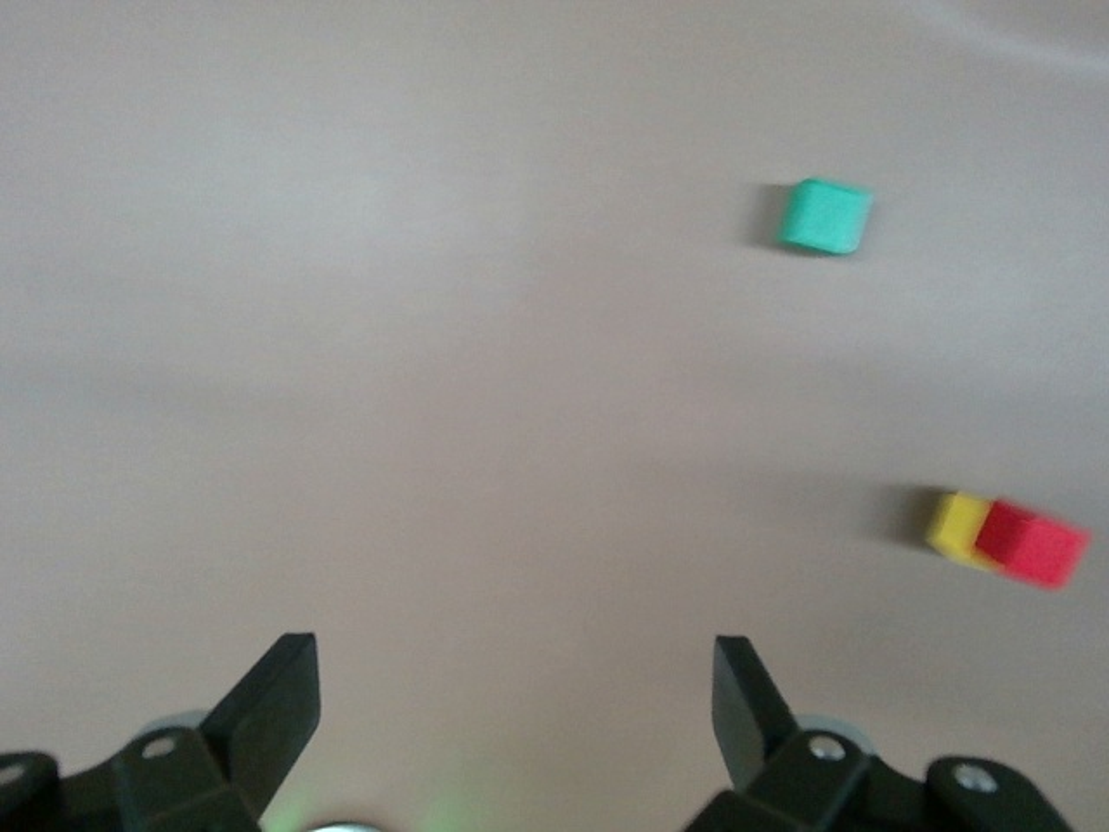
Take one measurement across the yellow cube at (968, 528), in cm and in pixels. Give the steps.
Real size ≈ 5.8 cm
Edges: (959, 561), (978, 498)
Size in the image = √((978 - 959)² + (561 - 498)²) = 66 px
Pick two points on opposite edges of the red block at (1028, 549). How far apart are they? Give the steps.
Real size ≈ 5.2 cm
Edges: (1018, 578), (1041, 516)
Size in the image = √((1041 - 1018)² + (578 - 516)²) = 66 px
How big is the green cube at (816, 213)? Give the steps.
Real size ≈ 5.9 cm
Edges: (787, 207), (863, 225)
Size in the image = √((863 - 787)² + (225 - 207)²) = 78 px
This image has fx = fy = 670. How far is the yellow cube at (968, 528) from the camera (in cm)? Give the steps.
Distance from the camera = focal length × real size / size in the image = 670 × 5.8 / 66 = 58.9 cm
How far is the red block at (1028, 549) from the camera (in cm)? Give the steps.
Distance from the camera = focal length × real size / size in the image = 670 × 5.2 / 66 = 52.8 cm
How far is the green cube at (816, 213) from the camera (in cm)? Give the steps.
Distance from the camera = focal length × real size / size in the image = 670 × 5.9 / 78 = 50.7 cm
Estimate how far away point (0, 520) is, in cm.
66.6
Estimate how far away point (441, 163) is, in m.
0.571
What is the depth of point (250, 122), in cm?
57.1
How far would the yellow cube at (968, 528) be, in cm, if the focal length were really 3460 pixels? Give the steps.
Distance from the camera = focal length × real size / size in the image = 3460 × 5.8 / 66 = 304.1 cm
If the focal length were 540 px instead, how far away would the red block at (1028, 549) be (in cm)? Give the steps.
Distance from the camera = focal length × real size / size in the image = 540 × 5.2 / 66 = 42.5 cm
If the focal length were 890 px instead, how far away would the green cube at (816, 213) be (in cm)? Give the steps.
Distance from the camera = focal length × real size / size in the image = 890 × 5.9 / 78 = 67.3 cm
